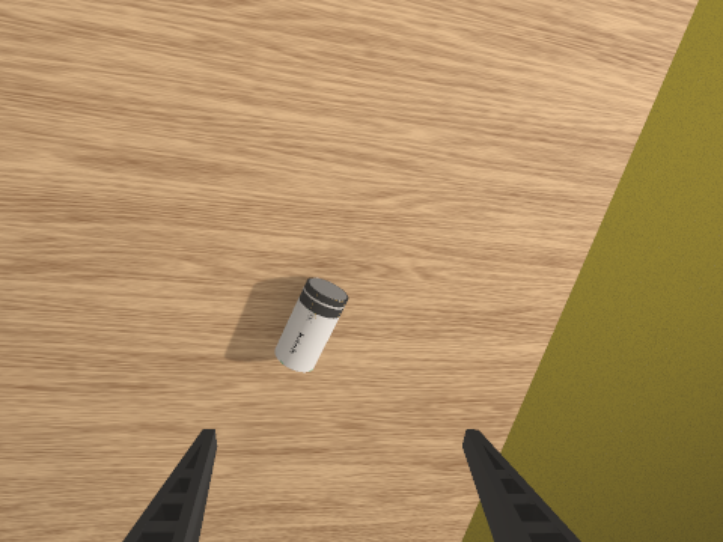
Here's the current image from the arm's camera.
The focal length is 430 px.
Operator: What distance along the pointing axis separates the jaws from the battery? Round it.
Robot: approximately 11 cm
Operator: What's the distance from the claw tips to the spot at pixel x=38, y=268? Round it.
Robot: approximately 19 cm
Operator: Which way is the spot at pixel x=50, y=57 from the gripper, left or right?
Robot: left
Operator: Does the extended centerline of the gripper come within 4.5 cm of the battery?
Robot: yes
